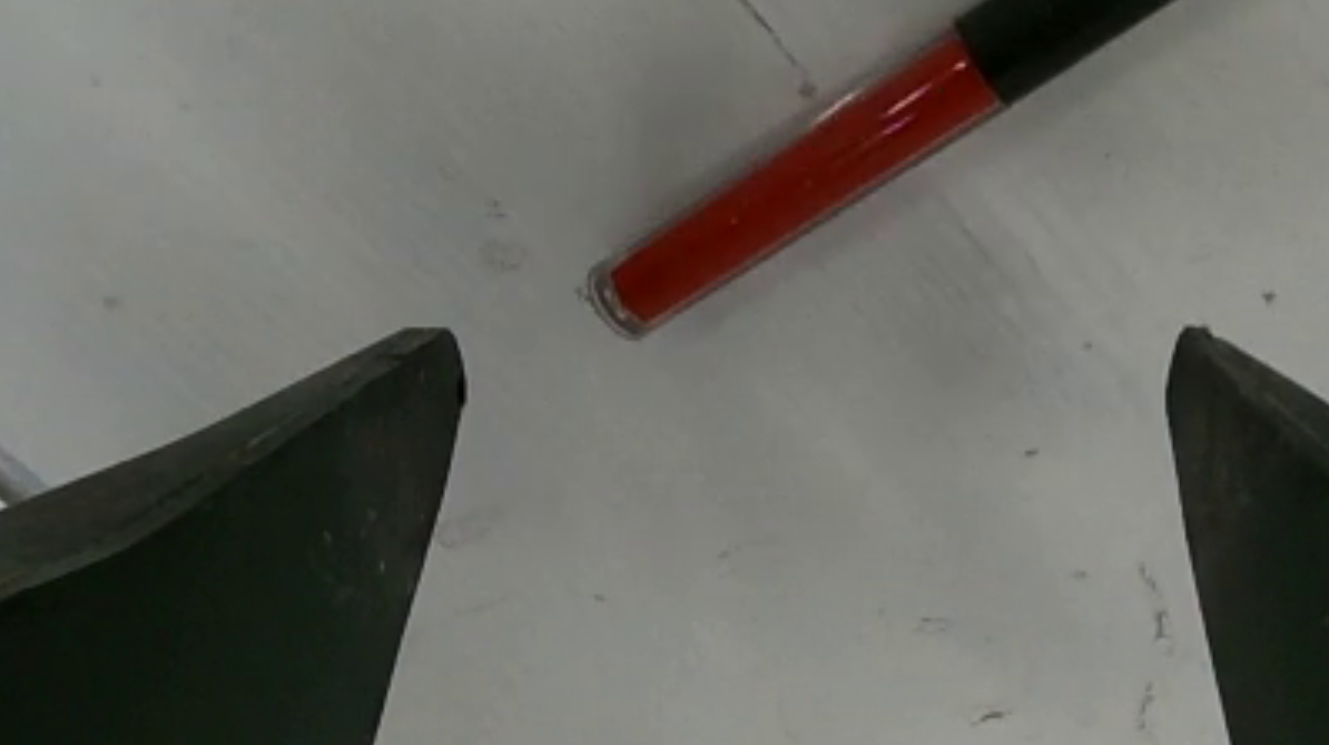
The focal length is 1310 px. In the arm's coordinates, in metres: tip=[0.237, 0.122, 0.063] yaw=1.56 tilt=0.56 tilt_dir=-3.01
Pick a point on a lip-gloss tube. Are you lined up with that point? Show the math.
Lip-gloss tube: at (913, 101)
Spot straight below the gripper: (852, 224)
Gap right in the picture ≈ 0.009 m
Gap up in the picture ≈ 0.021 m
Picture right, in the arm's axes = (cos(yaw), sin(yaw)) = (cos(1.56), sin(1.56)) = (0.011, 1.000)
Picture up, in the arm's axes = (-sin(yaw), cos(yaw)) = (-1.000, 0.011)
Move = gap right * picture right + gap up * picture up = 0.009 * (0.011, 1.000) + 0.021 * (-1.000, 0.011) = (-0.021, 0.009) m
New position = tip + move = (0.237, 0.122) + (-0.021, 0.009) = (0.216, 0.131) m
Length of the move = sqrt((-0.021)^2 + 0.009^2) = 0.023 m
Lined up (within 0.02 m)? 0.023 >= 0.02, so no
